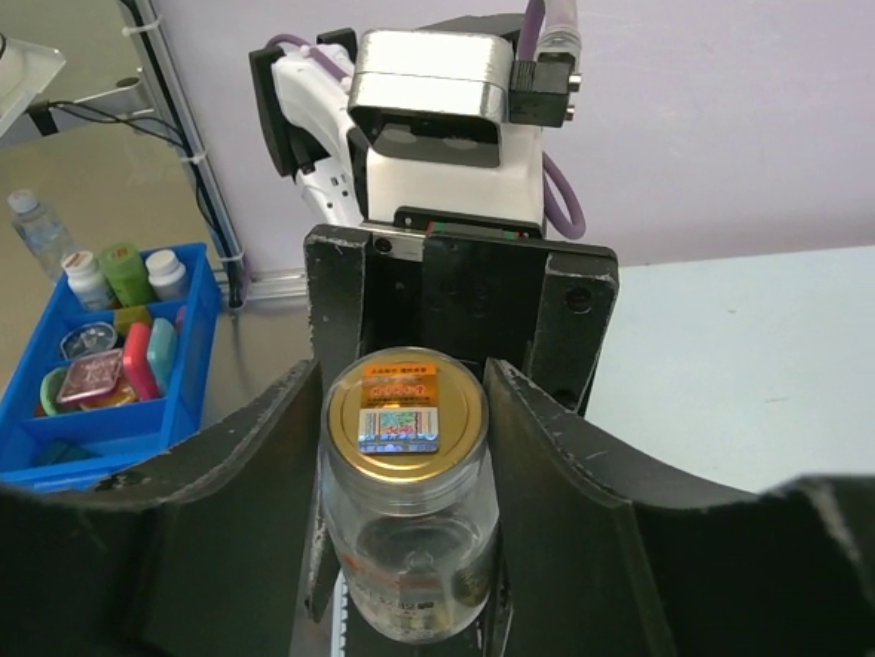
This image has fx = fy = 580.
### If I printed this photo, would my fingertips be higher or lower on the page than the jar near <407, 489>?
higher

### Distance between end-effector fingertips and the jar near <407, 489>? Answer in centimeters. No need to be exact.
3

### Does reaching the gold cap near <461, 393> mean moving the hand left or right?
right

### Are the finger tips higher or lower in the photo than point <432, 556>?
higher

